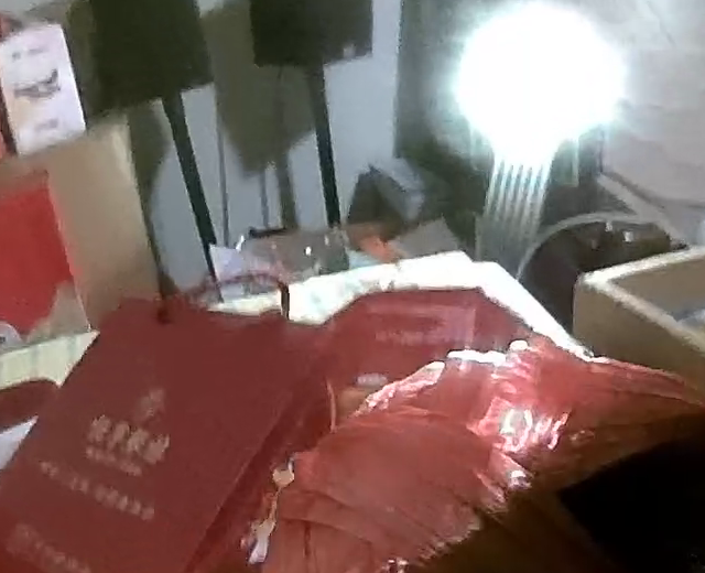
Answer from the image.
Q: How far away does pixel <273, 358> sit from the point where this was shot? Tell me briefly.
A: Approximately 306 millimetres.
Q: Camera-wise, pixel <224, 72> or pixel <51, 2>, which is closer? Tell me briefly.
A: Pixel <51, 2>, I think.
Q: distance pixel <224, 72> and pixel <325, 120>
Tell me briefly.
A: roughly 239 millimetres
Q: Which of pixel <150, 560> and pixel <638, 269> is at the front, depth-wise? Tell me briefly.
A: The closer one is pixel <150, 560>.
